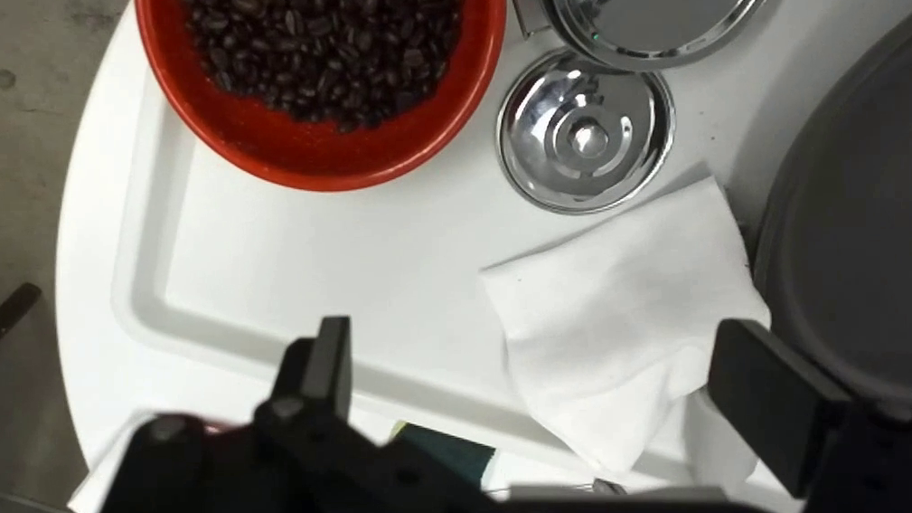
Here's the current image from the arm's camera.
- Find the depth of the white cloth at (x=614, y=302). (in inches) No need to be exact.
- about 14 in
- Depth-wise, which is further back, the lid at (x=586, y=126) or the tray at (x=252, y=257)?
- the tray
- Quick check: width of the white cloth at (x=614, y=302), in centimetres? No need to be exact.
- about 13 cm
